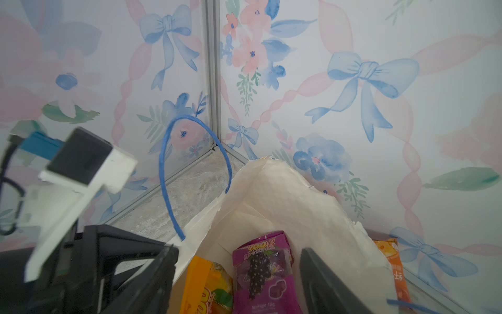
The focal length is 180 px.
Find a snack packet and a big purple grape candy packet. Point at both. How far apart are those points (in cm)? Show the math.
Snack packet: pixel (208, 293), depth ≈ 30.4 cm
Big purple grape candy packet: pixel (263, 282), depth ≈ 32.8 cm
Difference across the image ≈ 9.9 cm
Depth difference = 32.8 - 30.4 = 2.4 cm
Straight-line distance = √(difference across the image² + depth difference²) = √(9.9² + 2.4²) = 10.2 cm
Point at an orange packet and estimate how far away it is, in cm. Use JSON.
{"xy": [387, 246], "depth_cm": 42.4}
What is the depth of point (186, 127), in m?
0.631
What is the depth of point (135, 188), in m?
0.571
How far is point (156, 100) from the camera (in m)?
0.492
